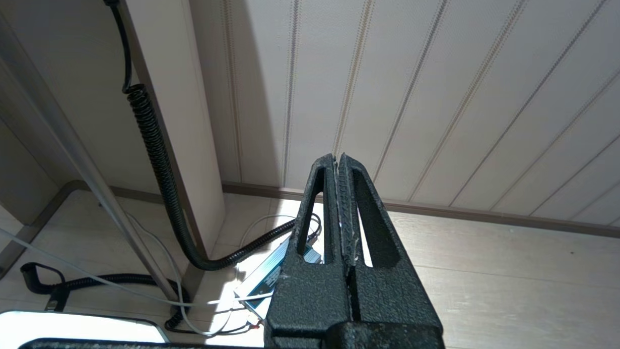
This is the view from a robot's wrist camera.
By my estimate, the spot at (113, 231) is 82cm from the camera.
The camera depth at the spot at (96, 213) is 85cm.
The estimated distance from the spot at (462, 38) to the spot at (113, 231) is 89cm.
The spot at (411, 75) appears at a camera distance of 57cm.
In the real scene, the spot at (442, 20) and the spot at (561, 284) are separated by 76cm, point to point.
